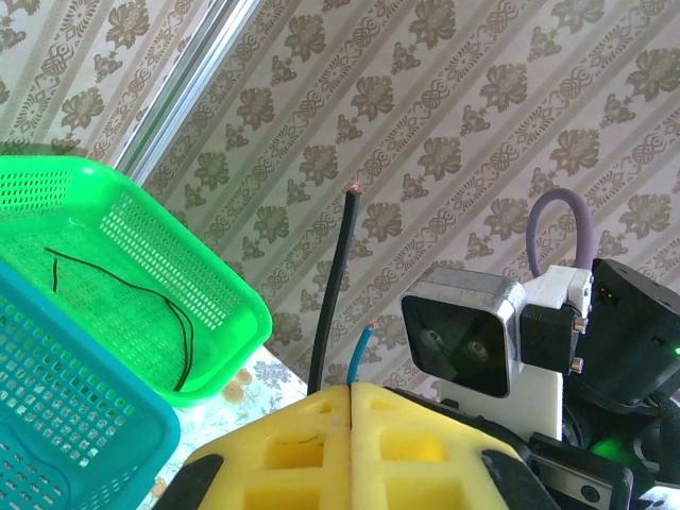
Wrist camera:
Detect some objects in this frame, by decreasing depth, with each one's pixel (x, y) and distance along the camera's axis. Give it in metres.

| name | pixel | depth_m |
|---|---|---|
| green plastic basket | [86, 209] | 0.618 |
| thin black wire | [188, 344] | 0.589 |
| teal plastic basket | [79, 430] | 0.370 |

